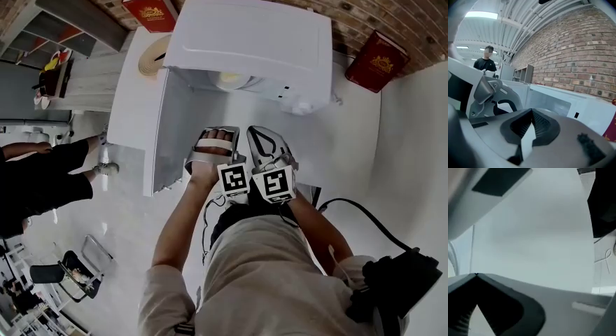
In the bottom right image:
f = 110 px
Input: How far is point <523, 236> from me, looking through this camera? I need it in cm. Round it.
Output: Looks like 24 cm.
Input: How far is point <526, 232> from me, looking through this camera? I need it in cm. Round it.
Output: Looks like 24 cm.
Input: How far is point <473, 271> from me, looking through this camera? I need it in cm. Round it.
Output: Looks like 27 cm.
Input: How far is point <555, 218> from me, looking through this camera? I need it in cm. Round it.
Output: Looks like 23 cm.
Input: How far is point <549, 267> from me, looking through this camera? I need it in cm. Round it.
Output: Looks like 23 cm.
